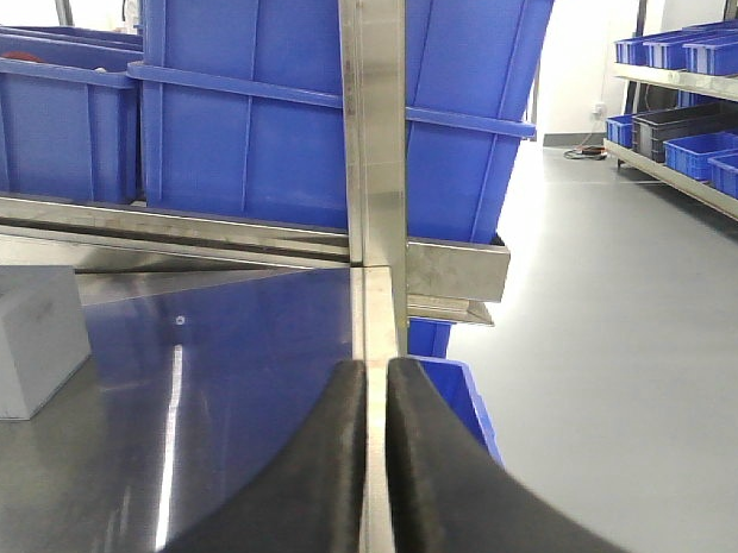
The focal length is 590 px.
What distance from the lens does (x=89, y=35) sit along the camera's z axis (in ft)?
3.615

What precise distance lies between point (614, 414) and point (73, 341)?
1566 mm

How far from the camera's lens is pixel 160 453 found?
0.371m

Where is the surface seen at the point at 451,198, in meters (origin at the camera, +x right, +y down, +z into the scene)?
(0.101, -0.097, 0.720)

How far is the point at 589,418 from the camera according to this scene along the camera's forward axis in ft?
5.474

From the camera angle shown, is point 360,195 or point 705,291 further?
point 705,291

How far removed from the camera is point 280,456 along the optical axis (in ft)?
0.270

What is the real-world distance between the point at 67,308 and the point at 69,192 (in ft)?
1.085

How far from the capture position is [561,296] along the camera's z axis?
94.81 inches

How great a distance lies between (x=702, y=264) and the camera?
2684mm

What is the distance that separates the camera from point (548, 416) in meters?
1.680

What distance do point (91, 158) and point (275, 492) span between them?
730 millimetres

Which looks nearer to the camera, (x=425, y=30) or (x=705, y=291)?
(x=425, y=30)

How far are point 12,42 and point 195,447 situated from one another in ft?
2.828

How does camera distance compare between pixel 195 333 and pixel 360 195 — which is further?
pixel 360 195

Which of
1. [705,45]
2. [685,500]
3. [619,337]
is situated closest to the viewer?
[685,500]

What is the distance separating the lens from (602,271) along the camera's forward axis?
263.3cm

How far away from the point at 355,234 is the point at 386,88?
6.23 inches

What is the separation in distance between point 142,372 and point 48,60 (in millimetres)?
721

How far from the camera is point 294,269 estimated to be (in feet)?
2.149

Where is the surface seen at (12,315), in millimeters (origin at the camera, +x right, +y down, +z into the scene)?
(-232, 25, 389)

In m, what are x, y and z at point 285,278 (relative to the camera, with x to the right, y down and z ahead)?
(-0.089, 0.003, 0.625)

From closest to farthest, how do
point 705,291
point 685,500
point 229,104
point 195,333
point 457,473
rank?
point 457,473 → point 195,333 → point 229,104 → point 685,500 → point 705,291
